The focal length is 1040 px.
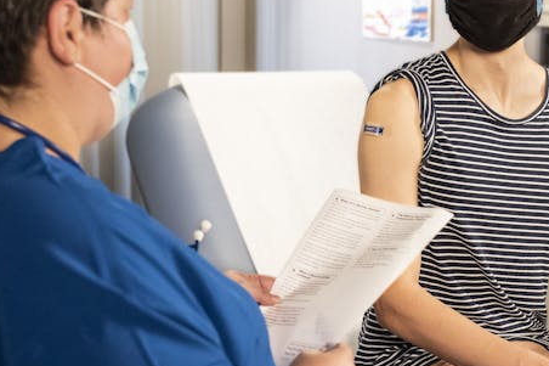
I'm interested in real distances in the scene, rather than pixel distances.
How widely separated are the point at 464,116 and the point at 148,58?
212cm

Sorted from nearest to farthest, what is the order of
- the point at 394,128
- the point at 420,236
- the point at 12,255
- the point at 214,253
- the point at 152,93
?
the point at 12,255 < the point at 420,236 < the point at 394,128 < the point at 214,253 < the point at 152,93

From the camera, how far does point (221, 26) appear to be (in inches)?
150

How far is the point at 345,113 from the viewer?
2.36 meters

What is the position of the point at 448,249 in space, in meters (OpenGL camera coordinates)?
(0.27, -0.10, -1.61)

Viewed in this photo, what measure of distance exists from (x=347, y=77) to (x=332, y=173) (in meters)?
0.25

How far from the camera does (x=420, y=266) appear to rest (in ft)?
5.35

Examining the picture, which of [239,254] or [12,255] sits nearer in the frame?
[12,255]

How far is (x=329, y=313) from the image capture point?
1201mm

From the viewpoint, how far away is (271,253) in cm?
210

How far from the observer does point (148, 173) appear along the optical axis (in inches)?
80.5

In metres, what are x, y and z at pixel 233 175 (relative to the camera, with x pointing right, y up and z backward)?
(-0.08, 0.02, -2.15)

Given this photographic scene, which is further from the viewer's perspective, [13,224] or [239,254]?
[239,254]

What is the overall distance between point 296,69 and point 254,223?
177 centimetres

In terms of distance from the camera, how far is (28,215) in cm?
84

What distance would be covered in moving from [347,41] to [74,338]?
9.19 ft

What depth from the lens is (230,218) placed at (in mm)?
2092

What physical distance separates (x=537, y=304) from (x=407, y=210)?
0.60 m

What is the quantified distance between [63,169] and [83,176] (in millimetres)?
27

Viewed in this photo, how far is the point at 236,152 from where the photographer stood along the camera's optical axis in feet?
7.13

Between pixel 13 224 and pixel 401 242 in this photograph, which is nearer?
pixel 13 224

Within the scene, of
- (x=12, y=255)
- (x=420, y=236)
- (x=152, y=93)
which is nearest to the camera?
(x=12, y=255)

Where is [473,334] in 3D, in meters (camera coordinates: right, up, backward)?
(0.28, -0.22, -1.49)
